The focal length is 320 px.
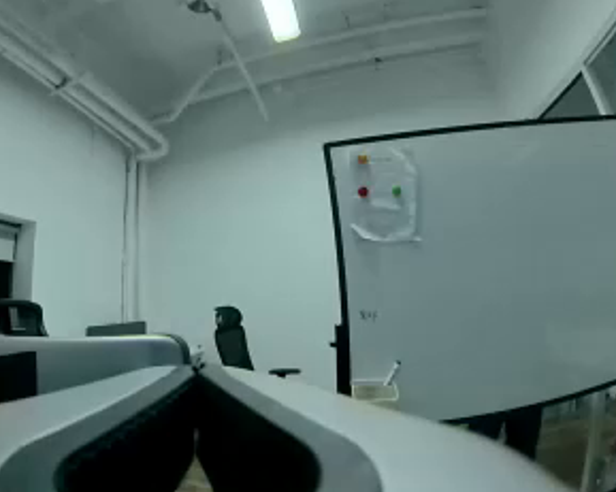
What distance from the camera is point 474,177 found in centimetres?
102.3

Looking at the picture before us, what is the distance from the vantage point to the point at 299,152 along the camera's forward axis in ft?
10.210

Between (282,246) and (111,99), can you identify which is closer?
(111,99)

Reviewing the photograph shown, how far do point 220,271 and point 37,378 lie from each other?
300.2 centimetres

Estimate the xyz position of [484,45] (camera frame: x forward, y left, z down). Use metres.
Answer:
(2.909, -1.912, -1.908)

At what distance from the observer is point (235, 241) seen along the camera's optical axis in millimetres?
3023

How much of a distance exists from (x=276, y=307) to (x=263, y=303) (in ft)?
0.402

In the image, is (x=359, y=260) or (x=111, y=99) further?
(x=111, y=99)

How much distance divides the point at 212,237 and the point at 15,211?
5.876 feet

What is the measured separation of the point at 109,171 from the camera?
2.614m

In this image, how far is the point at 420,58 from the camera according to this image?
316.5cm

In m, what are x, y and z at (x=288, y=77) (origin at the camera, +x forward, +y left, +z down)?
(3.039, 0.122, -1.697)

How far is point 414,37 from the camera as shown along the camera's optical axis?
9.598 ft

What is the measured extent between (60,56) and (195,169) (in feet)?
5.783

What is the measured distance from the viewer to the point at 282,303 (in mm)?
2940

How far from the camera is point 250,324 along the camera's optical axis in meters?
2.924

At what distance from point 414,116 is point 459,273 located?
2.552 m

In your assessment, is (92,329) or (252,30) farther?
(252,30)

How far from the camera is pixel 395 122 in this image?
309.0cm

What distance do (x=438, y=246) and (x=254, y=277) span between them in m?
2.179

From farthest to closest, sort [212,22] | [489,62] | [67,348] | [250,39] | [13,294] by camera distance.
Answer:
[489,62]
[250,39]
[212,22]
[13,294]
[67,348]

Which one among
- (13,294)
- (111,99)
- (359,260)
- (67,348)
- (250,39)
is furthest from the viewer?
(250,39)

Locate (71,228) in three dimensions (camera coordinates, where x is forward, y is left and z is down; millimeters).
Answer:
(2091, 1856, -101)
